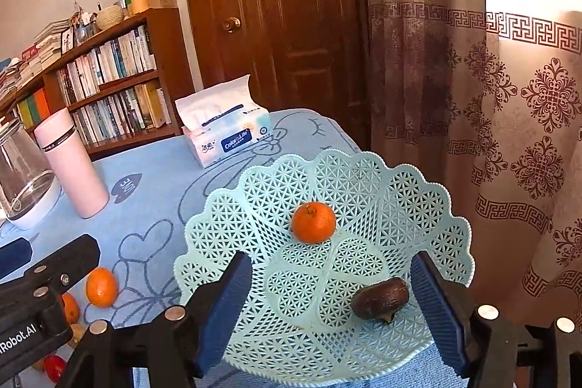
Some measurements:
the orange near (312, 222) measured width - 4 cm
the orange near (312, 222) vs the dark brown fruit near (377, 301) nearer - The dark brown fruit
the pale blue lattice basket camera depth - 19 cm
